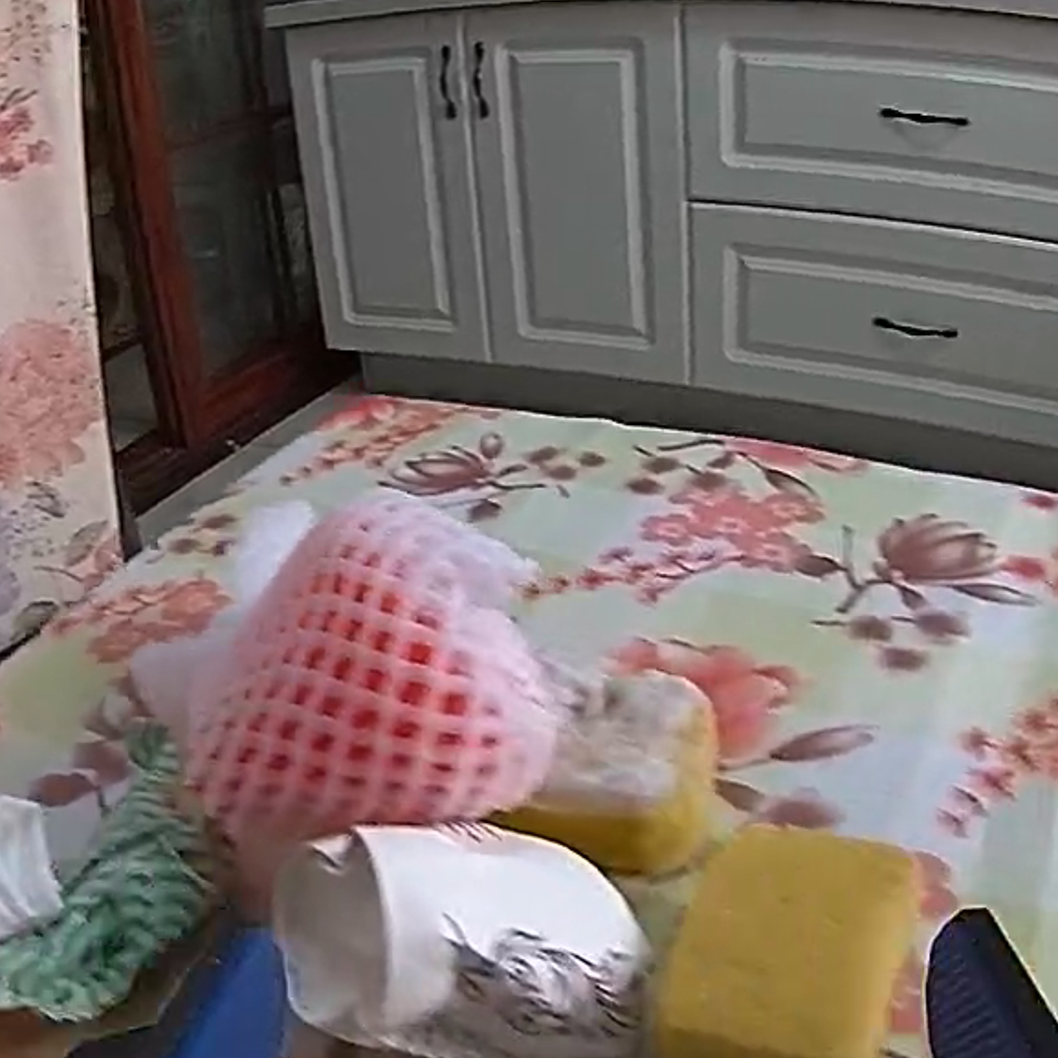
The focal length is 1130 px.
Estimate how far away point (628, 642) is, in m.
0.387
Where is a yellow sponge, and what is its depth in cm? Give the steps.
Pixel: (796, 936)
Edges: (680, 934), (892, 992)
Apparent size = sqrt((892 - 680)^2 + (992 - 934)^2) = 220 px
Physical size: about 4.8 cm
Depth = focal length * physical size / apparent size = 1130 * 4.8 / 220 = 24.7 cm
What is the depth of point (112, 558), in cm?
79.9
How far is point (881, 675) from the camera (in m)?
0.362
